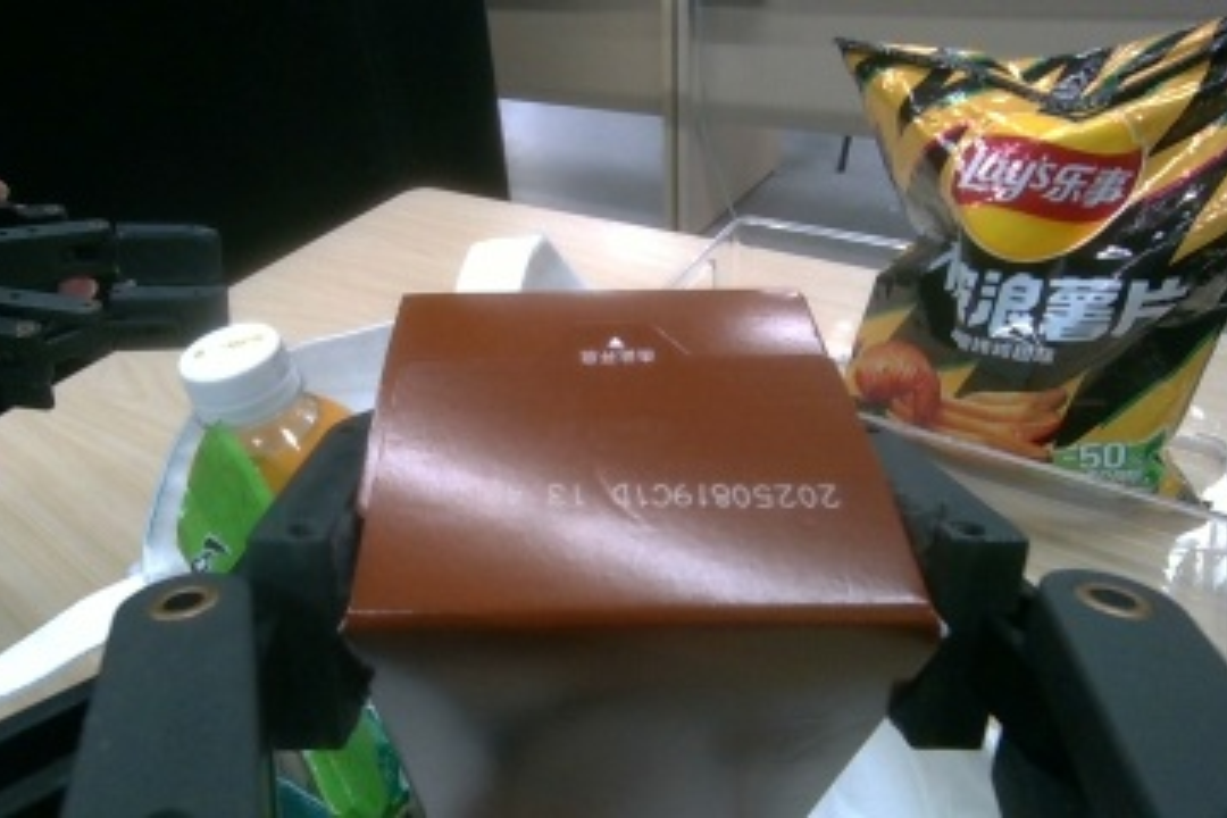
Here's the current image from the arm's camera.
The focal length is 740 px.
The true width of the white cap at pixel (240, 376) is one inch.
